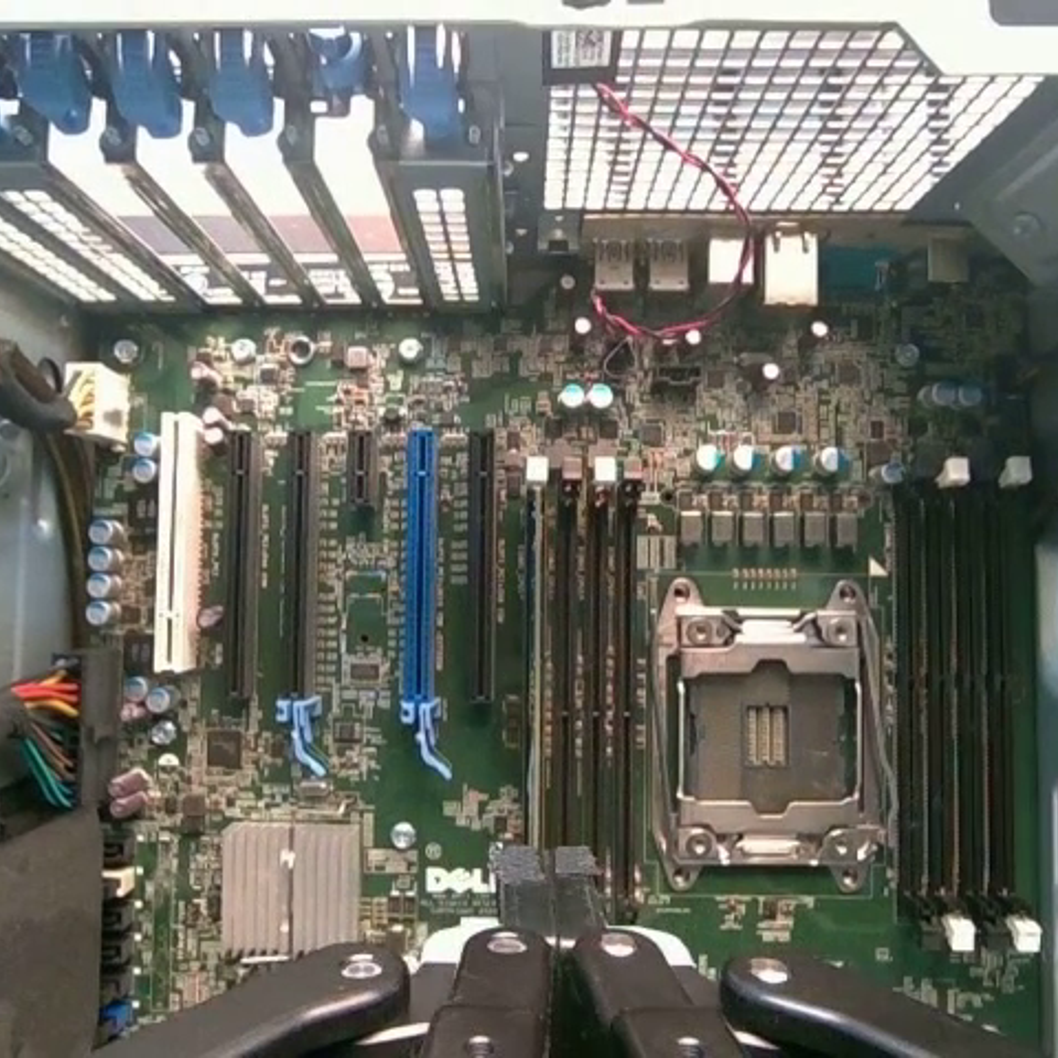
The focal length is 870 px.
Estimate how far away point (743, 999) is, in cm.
8.3
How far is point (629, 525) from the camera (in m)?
0.295
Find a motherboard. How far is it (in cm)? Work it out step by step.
Pixel: (457, 589)
Endpoints: (127, 658), (1030, 641)
Span in the image = sqrt((1030 - 127)**2 + (658 - 641)**2) = 903 px
Actual span ~ 30.8 cm
Distance from the camera = focal length * actual span / span in the image = 870 * 30.8 / 903 = 29.7 cm
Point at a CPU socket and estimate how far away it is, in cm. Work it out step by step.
Pixel: (765, 732)
Endpoints: (766, 865), (772, 609)
Span in the image = sqrt((772 - 766)**2 + (865 - 609)**2) = 256 px
Actual span ~ 8.4 cm
Distance from the camera = focal length * actual span / span in the image = 870 * 8.4 / 256 = 28.5 cm
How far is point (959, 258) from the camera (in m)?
0.277
